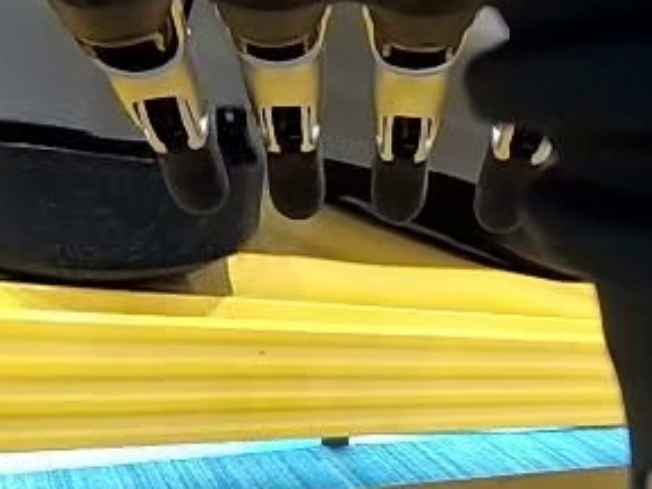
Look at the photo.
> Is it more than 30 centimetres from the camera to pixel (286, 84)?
No
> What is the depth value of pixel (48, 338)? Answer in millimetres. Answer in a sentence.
In this image, the depth of pixel (48, 338) is roughly 168 millimetres.
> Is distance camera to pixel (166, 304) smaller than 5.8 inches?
No
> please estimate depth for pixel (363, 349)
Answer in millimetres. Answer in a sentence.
In this image, the depth of pixel (363, 349) is roughly 202 millimetres.
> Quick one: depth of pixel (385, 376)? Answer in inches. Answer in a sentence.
Pixel (385, 376) lies at roughly 8.2 inches from the camera.
